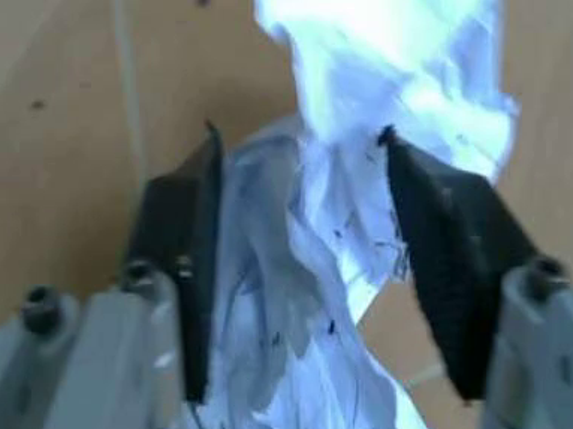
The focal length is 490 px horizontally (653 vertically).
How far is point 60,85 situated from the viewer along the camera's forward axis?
0.704 feet

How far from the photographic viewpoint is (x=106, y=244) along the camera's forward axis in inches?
7.65

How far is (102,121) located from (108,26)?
40 mm

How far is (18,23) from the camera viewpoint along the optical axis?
224 mm

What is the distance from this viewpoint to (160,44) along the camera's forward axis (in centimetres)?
22.2

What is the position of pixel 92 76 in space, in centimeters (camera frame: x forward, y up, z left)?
(21.6, 4.7, 9.0)

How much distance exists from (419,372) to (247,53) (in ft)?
0.409

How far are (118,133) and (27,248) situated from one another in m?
0.052

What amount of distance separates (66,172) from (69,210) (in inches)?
0.53

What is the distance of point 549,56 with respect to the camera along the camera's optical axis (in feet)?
0.732

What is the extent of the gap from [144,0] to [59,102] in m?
0.055

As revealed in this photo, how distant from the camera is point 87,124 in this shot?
0.210 meters

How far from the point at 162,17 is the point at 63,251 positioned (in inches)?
3.71

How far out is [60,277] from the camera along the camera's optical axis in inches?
7.49

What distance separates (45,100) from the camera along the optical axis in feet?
0.697

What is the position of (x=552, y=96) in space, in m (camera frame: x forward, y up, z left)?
(0.217, 0.039, -0.116)

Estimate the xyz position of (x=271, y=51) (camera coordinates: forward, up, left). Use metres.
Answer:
(0.221, 0.056, 0.007)

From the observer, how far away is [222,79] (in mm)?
217
